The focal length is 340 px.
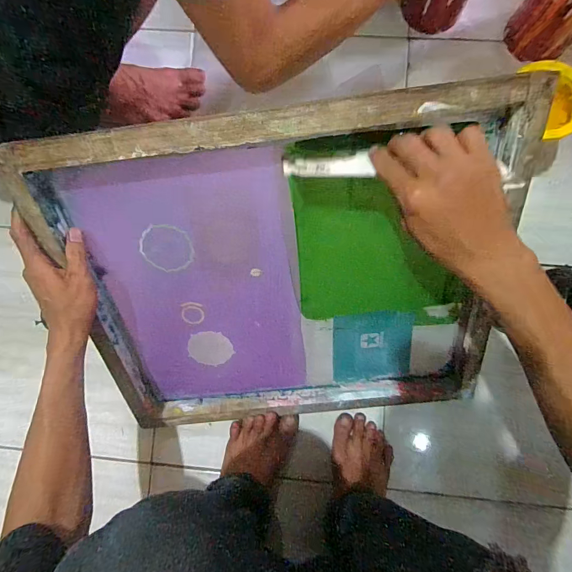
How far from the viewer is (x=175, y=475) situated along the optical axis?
1.938 feet

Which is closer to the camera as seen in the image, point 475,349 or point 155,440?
point 475,349

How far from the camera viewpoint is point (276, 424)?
57.1 cm

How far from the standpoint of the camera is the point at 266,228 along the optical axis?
0.438 m

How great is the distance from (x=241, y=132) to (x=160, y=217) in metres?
0.151

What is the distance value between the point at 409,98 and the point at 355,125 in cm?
5.4

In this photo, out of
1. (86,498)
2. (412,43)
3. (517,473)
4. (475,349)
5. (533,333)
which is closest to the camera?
(533,333)

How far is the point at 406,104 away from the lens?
0.323 metres

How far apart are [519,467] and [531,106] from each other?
21.33 inches

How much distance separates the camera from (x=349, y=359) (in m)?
0.549

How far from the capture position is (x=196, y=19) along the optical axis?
0.354 meters

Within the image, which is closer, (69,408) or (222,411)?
(69,408)

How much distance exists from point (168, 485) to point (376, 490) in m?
0.348

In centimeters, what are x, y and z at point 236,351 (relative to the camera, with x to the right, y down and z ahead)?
(-7.8, 10.3, 54.1)

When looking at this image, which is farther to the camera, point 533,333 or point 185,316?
point 185,316

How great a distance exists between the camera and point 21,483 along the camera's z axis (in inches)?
14.16

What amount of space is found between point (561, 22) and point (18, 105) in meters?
0.761

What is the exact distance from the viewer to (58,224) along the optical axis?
394 mm

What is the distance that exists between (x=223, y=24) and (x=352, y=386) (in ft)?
1.716

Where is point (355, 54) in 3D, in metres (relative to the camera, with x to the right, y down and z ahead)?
(0.129, -0.430, 0.636)

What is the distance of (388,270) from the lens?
47.0 cm

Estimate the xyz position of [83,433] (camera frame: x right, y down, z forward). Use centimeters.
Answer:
(-23.9, 17.4, 40.4)

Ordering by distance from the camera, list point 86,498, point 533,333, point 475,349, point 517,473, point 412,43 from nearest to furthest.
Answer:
point 533,333
point 86,498
point 475,349
point 517,473
point 412,43
